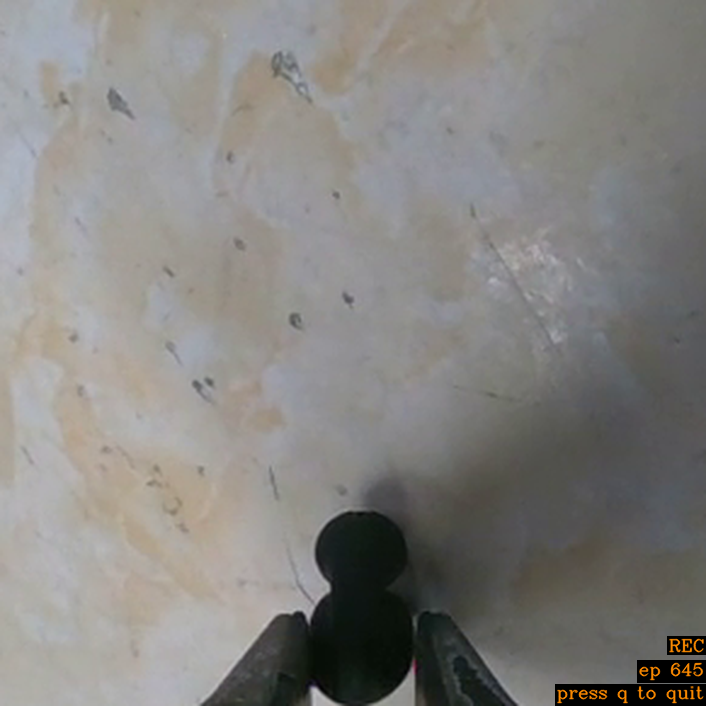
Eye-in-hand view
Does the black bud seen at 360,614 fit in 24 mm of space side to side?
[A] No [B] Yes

B

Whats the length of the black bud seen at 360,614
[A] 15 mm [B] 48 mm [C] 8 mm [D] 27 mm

D

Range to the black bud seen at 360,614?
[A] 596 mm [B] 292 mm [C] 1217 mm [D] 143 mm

D

